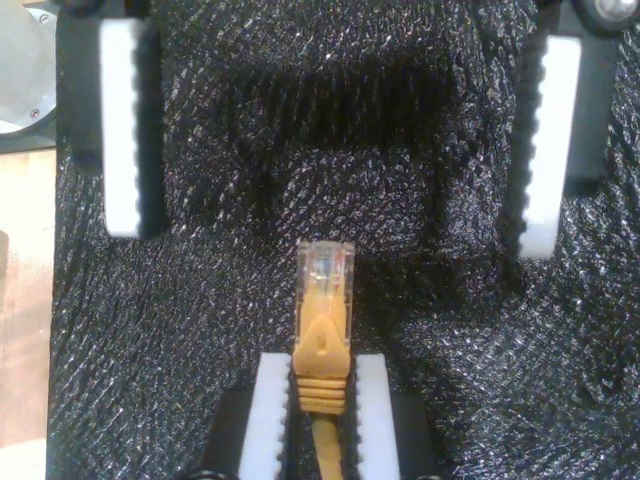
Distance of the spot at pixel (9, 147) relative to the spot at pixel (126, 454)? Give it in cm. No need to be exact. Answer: ~44 cm
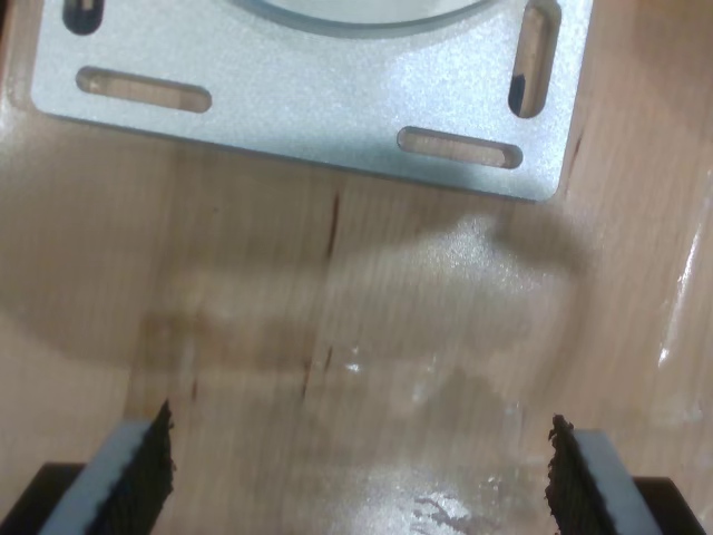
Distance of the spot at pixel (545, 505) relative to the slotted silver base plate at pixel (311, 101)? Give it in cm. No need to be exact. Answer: ~12 cm
